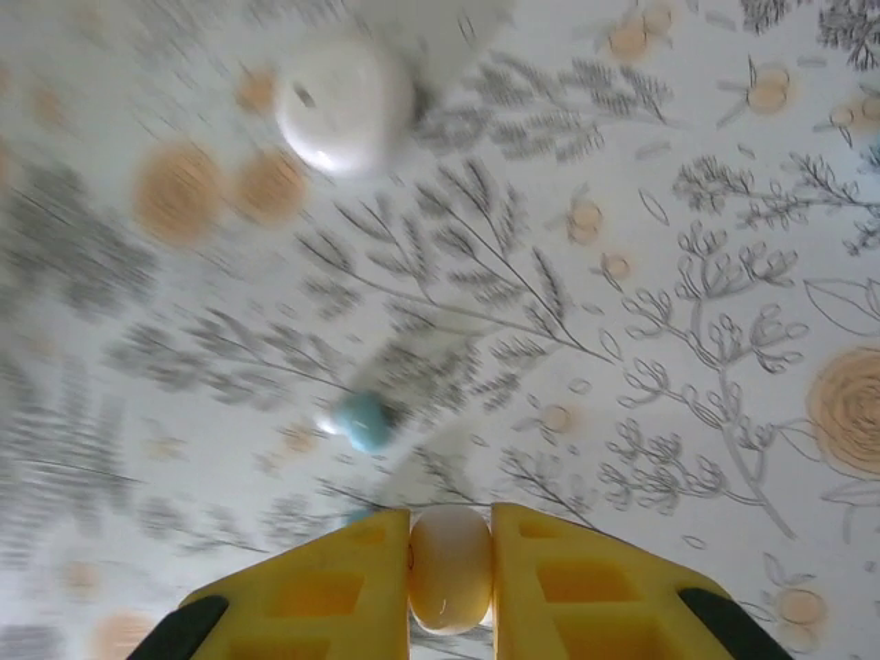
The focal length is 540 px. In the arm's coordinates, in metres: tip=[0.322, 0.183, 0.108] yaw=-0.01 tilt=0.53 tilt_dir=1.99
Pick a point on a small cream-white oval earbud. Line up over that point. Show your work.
Small cream-white oval earbud: pixel (450, 565)
Where the gripper would land: (450, 534)
Error right in the picture ~ 0.003 m
Error up in the picture ~ 0.000 m
Picture right, in the arm's axes = (cos(yaw), sin(yaw)) = (cos(-0.01), sin(-0.01)) = (1.000, -0.010)
Picture up, in the arm's axes = (-sin(yaw), cos(yaw)) = (0.010, 1.000)
Move = error right * picture right + error up * picture up = 0.003 * (1.000, -0.010) + 0.000 * (0.010, 1.000) = (0.003, 0.000) m
New position = tip + move = (0.322, 0.183) + (0.003, 0.000) = (0.325, 0.183) m
Distance to move = sqrt(0.003**2 + 0.000**2) = 0.003 m
Lined up before the move (within 0.02 m)? 0.003 < 0.02, so yes
